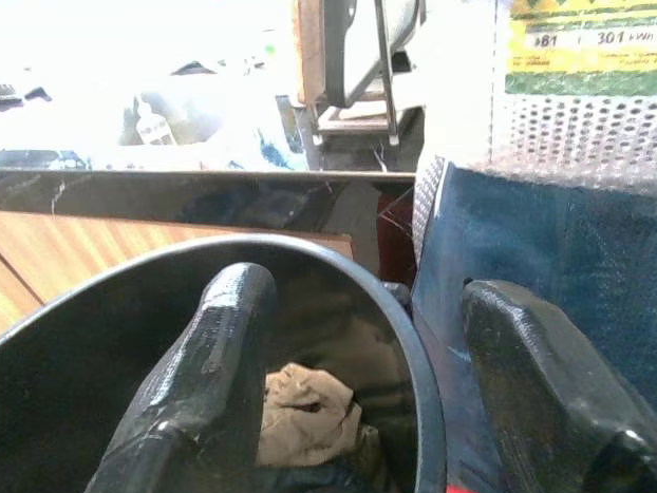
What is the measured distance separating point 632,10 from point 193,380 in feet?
0.848

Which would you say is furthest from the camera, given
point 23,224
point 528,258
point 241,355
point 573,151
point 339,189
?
point 23,224

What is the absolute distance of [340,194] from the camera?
0.516 meters

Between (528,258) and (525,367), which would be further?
(528,258)

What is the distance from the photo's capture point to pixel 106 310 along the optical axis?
12.49 inches

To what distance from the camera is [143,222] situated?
0.744m

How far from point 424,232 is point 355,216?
96mm

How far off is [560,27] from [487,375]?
216mm

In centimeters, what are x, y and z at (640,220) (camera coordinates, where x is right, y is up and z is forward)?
(20.7, 1.8, 28.0)

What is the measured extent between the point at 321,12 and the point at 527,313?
0.411 meters

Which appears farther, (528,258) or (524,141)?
(528,258)

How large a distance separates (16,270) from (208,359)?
3.887 ft

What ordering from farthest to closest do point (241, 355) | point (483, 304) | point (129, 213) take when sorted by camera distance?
1. point (129, 213)
2. point (483, 304)
3. point (241, 355)

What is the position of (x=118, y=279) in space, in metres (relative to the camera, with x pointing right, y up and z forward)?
(-0.154, -0.024, 0.312)

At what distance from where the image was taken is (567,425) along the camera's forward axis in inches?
2.34

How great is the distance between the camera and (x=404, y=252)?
0.540 metres

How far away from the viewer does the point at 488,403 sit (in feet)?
0.295

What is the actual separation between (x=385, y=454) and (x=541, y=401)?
11.47 inches

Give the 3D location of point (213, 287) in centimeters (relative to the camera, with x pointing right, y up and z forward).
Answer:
(-2.2, -0.8, 8.3)

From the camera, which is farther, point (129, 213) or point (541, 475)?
point (129, 213)

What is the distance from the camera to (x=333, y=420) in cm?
32.8

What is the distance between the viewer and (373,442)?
1.067 feet

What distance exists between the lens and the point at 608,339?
338 millimetres
